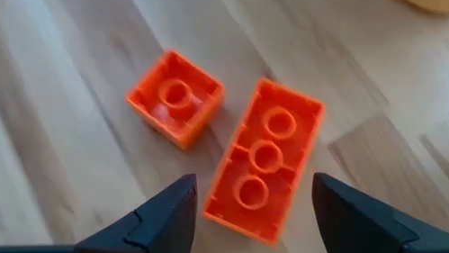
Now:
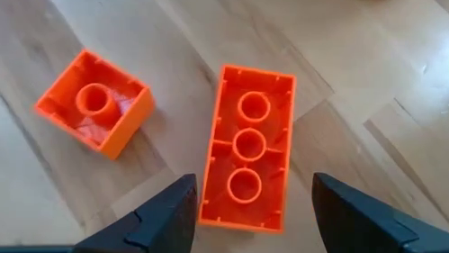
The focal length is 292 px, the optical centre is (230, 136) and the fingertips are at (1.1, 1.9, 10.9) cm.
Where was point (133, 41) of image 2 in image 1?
[205, 44]
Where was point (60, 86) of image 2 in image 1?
[147, 80]
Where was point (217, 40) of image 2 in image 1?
[280, 47]
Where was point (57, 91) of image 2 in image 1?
[143, 84]
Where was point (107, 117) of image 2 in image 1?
[184, 111]
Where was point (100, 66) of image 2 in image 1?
[182, 65]
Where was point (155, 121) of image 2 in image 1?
[224, 119]
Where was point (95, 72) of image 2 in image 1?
[177, 70]
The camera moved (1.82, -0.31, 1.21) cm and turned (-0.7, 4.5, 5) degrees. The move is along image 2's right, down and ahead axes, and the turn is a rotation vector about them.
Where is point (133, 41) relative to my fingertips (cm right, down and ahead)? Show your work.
In image 1: (205, 44)
Lens distortion: small
Corrected for the turn = (205, 44) rotated by (0.7, -4.5, -5) degrees = (173, 43)
Parallax in x = 173 − 133 = 40 px
Pixels from centre = 173 − 230 = -57 px
Depth = (focal length × move right − pixels from centre × move ahead) ÷ parallax = (292 × 1.82 − (-57) × 1.21) ÷ 40 = (531.44 − (-68.97)) ÷ 40 = 600.41 ÷ 40 = 15.0 cm
Right of the camera = (x − centre x) × depth ÷ focal length = (133 − 230) × 15.0 ÷ 292 = -5.0 cm
Down from the camera = (y − centre y) × depth ÷ focal length = (41 − 136) × 15.0 ÷ 292 = -4.9 cm
Offset = (right, down, depth) − fingertips = (-5.0, -4.9, 15.0) − (1.1, 1.9, 10.9) = (-6.1, -6.8, 4.1) cm
Is that point where the fingertips would close? no
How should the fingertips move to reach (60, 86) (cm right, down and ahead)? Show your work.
In image 1: (147, 80)
Lens distortion: small
Corrected for the turn = (147, 80) rotated by (0.7, -4.5, -5) degrees = (116, 83)
Parallax in x = 116 − 60 = 56 px
Pixels from centre = 116 − 230 = -114 px
Depth = (focal length × move right − pixels from centre × move ahead) ÷ parallax = (292 × 1.82 − (-114) × 1.21) ÷ 56 = (531.44 − (-137.94)) ÷ 56 = 669.38 ÷ 56 = 12.0 cm
Right of the camera = (x − centre x) × depth ÷ focal length = (60 − 230) × 12.0 ÷ 292 = -7.0 cm
Down from the camera = (y − centre y) × depth ÷ focal length = (86 − 136) × 12.0 ÷ 292 = -2.1 cm
Offset = (right, down, depth) − fingertips = (-7.0, -2.1, 12.0) − (1.1, 1.9, 10.9) = (-8.1, -4.0, 1.1) cm
Is that point where the fingertips would close? no
